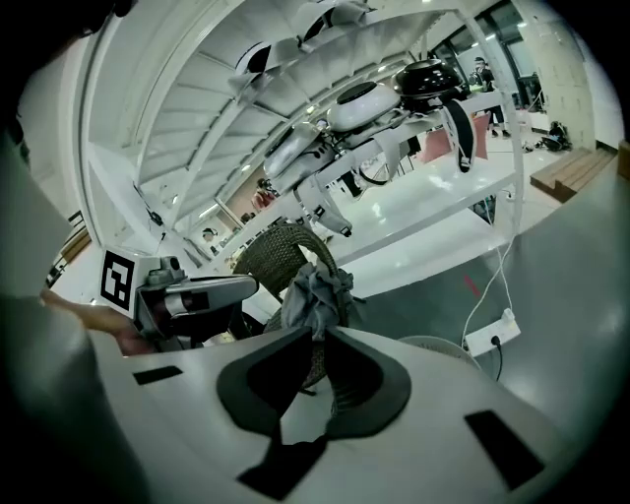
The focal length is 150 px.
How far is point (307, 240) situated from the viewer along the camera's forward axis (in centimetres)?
48.0

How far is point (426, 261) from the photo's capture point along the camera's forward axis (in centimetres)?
86.6

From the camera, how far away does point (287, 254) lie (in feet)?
1.972

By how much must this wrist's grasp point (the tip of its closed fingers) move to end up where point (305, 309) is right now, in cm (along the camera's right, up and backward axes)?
(-2.5, -11.6, -31.0)

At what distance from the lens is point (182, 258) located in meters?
0.849

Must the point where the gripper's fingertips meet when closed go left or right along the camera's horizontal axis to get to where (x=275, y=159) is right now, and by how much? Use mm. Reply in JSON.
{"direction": "left", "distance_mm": 160}

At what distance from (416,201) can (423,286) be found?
1.515 ft

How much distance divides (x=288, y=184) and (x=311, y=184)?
0.312ft

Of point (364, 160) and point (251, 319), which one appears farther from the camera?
point (251, 319)

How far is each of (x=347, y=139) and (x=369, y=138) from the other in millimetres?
116

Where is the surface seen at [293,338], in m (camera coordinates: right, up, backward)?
(-0.014, -0.054, -0.085)

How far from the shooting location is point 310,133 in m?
0.502

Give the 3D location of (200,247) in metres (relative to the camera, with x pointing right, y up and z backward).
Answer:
(-0.863, 0.032, -0.935)

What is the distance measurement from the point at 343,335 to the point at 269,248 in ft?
1.884

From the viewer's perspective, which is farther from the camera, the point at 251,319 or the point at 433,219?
the point at 251,319

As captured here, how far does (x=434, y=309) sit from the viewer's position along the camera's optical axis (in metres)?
0.582

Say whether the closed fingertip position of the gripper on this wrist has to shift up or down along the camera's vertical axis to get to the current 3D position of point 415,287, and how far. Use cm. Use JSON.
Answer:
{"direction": "down", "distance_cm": 14.9}

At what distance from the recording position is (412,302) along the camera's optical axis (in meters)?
0.681

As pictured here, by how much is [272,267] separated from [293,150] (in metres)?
0.489

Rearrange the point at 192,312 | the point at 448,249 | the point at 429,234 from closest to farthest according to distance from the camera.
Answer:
the point at 192,312, the point at 448,249, the point at 429,234

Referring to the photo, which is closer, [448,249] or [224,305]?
[224,305]

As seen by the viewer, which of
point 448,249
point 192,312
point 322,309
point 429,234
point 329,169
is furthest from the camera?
point 429,234

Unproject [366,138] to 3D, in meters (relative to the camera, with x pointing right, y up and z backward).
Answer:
(0.179, 0.407, -0.439)

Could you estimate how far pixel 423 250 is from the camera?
94.5cm

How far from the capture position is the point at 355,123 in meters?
0.418

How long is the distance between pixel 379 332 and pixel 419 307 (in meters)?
0.242

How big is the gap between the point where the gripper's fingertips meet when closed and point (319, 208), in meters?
0.466
